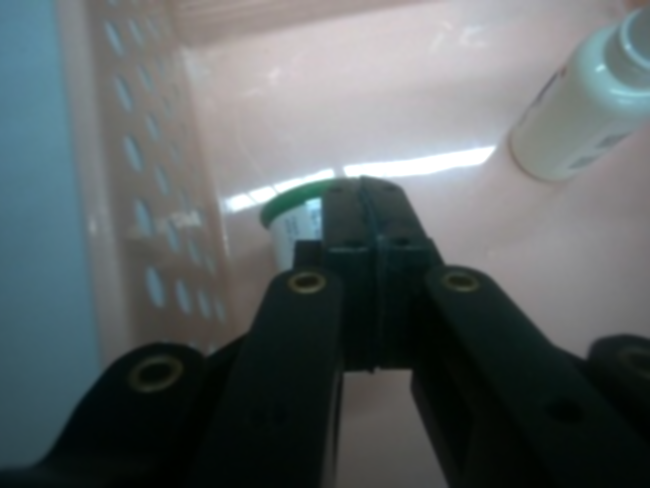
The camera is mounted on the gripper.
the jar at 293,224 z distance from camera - 123 millimeters
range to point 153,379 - 62 millimeters
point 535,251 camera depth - 164 millimeters
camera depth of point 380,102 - 178 millimeters
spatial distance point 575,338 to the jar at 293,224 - 113 millimeters
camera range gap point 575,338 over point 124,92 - 47 millimeters
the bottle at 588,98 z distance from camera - 127 millimeters
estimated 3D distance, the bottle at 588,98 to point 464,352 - 103 millimeters
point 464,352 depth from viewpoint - 64 millimeters
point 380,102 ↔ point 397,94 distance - 8 millimeters
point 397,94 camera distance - 179 millimeters
